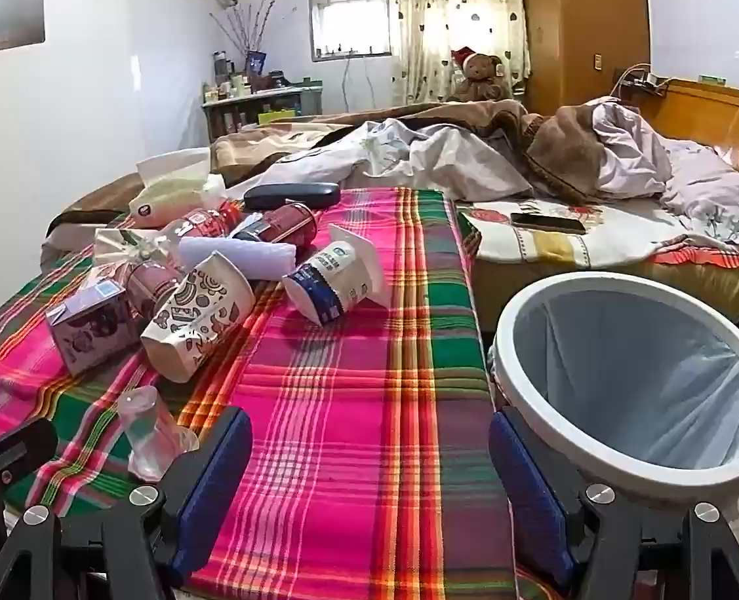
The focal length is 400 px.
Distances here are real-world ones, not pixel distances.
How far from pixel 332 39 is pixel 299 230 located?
2.688 m

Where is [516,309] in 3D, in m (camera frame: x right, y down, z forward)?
(0.112, 0.007, 0.297)

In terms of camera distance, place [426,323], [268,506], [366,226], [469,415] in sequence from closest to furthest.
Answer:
1. [268,506]
2. [469,415]
3. [426,323]
4. [366,226]

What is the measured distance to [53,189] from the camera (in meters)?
1.244

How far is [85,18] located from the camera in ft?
3.792

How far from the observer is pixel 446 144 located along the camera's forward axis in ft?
2.948

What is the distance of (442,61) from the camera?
2.335m

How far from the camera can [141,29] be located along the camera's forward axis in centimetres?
156.5

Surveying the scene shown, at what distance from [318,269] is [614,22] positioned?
2240 mm

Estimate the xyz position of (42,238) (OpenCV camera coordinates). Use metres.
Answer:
(-1.303, -0.259, 1.215)

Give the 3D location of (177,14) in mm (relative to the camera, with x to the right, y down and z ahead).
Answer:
(-1163, -1763, 1815)

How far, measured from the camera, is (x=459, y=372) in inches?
9.85

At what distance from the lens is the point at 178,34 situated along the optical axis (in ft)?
6.175

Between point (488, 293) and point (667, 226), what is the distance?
1.753ft

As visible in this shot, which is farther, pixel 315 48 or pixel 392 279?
pixel 315 48

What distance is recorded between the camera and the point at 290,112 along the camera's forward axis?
7.602 feet

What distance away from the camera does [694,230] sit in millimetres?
715

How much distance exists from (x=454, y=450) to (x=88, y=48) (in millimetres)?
2094

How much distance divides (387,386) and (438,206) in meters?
0.348

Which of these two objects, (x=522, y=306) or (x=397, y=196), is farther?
(x=397, y=196)

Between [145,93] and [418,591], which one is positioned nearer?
[418,591]

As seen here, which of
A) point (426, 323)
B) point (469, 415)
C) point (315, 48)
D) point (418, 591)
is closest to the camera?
point (418, 591)

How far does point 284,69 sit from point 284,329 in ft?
9.274
